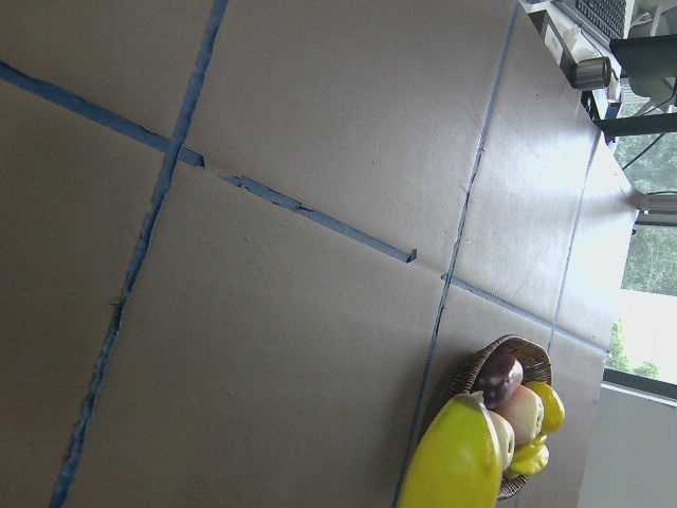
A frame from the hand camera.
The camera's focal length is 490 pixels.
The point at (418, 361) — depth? About 59.6 centimeters.
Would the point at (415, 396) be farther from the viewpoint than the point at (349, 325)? Yes.
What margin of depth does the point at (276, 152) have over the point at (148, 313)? About 6.5 centimeters.
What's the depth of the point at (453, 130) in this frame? About 59.7 centimeters.
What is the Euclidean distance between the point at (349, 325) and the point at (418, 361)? About 14.3 centimeters.
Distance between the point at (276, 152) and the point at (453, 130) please About 27.7 centimeters.
